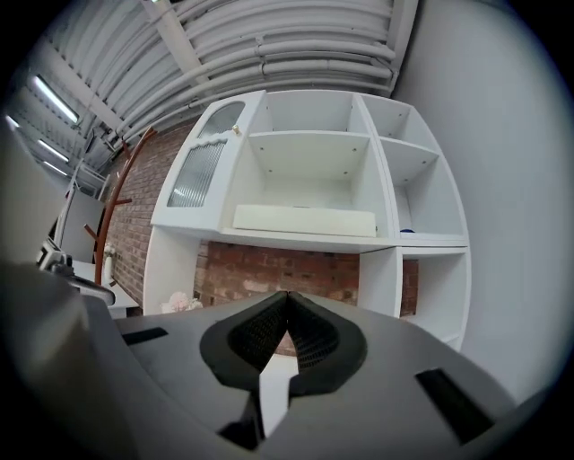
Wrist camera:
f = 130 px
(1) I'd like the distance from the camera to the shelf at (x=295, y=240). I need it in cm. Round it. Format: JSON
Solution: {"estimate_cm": 28}
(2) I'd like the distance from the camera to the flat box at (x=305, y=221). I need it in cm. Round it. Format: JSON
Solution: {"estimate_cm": 28}
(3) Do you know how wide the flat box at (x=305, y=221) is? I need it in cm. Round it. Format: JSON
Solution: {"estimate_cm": 6}
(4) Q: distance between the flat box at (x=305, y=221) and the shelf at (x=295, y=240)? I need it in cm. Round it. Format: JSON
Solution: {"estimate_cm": 4}
